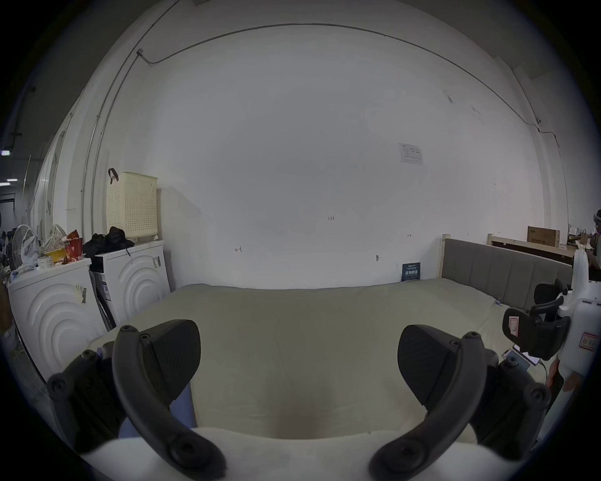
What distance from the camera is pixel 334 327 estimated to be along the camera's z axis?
683 mm

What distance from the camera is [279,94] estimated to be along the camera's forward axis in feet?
3.473

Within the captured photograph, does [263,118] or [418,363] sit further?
[263,118]

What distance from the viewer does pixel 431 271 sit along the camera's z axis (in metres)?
1.194

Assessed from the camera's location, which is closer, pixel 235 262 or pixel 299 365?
pixel 299 365

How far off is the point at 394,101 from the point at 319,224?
125.3cm

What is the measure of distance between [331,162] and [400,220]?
2.134ft

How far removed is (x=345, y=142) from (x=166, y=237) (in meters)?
1.552

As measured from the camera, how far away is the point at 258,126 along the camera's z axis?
1093 mm

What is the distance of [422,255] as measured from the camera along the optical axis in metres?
1.182

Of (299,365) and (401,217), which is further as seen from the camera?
(401,217)

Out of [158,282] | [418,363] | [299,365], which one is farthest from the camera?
[158,282]

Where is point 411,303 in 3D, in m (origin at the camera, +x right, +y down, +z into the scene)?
(0.595, 0.337, 0.802)

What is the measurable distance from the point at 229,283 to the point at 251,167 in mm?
846

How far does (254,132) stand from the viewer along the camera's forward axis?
3.604ft

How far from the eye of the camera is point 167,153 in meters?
1.106

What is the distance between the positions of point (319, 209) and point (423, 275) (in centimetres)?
99.5

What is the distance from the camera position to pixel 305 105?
3.513 ft

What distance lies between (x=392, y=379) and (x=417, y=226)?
1.127 m

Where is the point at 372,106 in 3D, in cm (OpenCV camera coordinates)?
(55.8, -106.1, 106.1)

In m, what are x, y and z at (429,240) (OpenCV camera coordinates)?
(1.019, -0.003, 1.169)

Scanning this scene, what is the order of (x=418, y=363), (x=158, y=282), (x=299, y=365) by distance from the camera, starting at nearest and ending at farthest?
(x=418, y=363) < (x=299, y=365) < (x=158, y=282)

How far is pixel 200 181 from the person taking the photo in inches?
44.85
